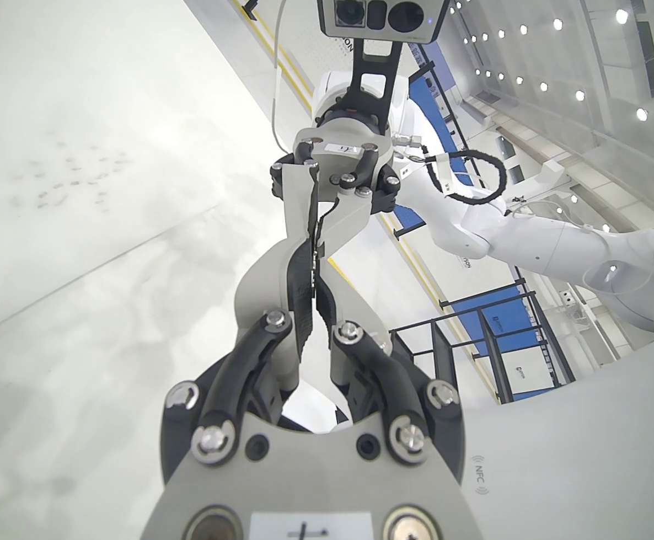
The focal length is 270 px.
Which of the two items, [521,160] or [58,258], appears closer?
[58,258]

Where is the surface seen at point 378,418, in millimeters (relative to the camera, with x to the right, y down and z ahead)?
(13, 38, 67)

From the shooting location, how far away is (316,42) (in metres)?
2.389

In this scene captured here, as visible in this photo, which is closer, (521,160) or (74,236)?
(74,236)

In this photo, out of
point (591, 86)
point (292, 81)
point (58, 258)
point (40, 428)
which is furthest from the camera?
point (591, 86)

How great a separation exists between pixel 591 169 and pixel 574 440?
6.462 meters

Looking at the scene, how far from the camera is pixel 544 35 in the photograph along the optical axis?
12.978ft

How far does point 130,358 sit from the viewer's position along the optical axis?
0.745 feet

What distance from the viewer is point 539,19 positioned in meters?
3.830

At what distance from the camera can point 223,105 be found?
1.481 ft

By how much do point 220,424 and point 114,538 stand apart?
24.2cm

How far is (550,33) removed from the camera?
3.838m

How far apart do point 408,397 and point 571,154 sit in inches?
274.45

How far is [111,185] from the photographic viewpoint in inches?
9.95

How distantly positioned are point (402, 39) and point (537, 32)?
21.569 feet

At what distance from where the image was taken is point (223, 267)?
0.347m

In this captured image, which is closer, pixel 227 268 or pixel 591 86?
pixel 227 268

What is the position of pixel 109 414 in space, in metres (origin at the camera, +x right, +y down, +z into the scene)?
(-0.178, 0.118, 0.201)

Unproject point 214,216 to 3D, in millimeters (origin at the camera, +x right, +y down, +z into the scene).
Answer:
(-156, -74, 359)

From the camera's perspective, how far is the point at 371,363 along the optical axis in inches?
3.10

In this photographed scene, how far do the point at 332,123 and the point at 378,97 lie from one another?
46 millimetres

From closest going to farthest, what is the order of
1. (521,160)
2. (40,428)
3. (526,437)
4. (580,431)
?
(40,428)
(580,431)
(526,437)
(521,160)

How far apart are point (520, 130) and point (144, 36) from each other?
7261mm
